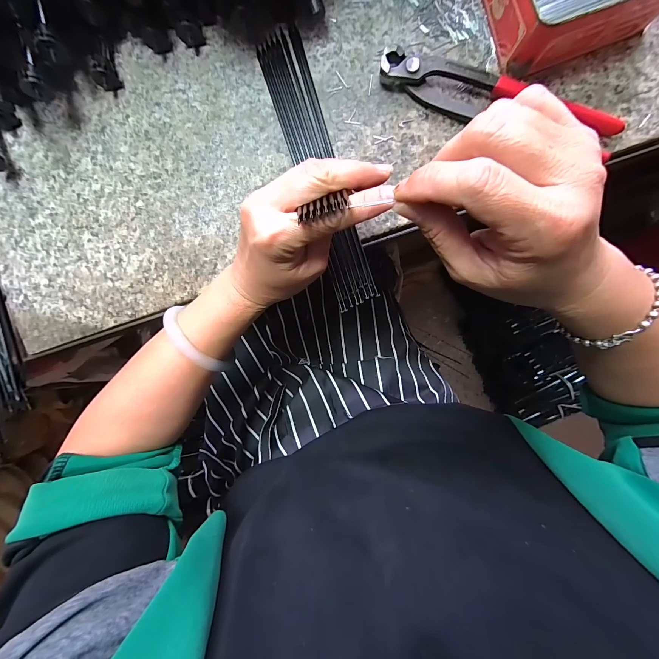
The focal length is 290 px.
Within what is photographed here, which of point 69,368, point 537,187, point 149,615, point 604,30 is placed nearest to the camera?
point 537,187

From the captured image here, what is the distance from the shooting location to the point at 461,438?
10.12 inches

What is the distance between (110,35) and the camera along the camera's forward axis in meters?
0.252

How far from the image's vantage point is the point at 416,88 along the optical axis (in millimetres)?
239

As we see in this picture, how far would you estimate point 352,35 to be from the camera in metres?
0.245

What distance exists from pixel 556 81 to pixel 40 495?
501 mm

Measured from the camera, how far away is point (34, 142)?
0.271 meters

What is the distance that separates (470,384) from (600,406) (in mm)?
858

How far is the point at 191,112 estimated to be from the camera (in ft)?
0.848

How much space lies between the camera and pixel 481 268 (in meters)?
0.151

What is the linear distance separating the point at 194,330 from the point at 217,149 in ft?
0.550

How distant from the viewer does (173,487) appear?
236mm

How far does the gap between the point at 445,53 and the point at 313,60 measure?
111mm

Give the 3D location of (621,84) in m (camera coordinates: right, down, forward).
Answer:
(0.236, -0.198, 0.234)

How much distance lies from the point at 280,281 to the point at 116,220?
19.7cm

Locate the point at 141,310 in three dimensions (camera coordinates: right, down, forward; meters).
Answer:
(-0.182, -0.019, 0.279)

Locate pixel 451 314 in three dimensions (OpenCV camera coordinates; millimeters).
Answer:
(425, -53, 1004)

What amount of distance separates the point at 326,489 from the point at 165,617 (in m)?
0.113

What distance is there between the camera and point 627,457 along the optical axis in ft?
0.701

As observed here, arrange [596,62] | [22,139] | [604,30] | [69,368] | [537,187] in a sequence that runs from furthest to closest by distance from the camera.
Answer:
[69,368] → [22,139] → [596,62] → [604,30] → [537,187]

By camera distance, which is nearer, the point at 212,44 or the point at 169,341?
the point at 169,341

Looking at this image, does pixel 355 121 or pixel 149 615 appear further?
pixel 355 121
